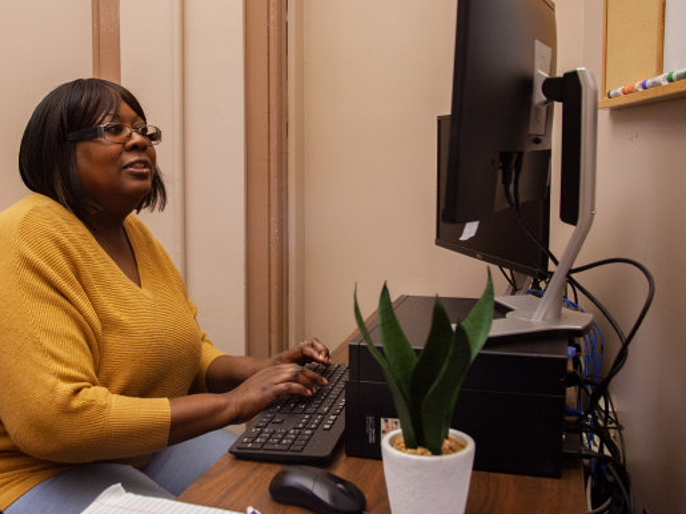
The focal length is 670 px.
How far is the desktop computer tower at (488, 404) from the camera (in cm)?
81.0
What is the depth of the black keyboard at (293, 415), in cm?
94.7
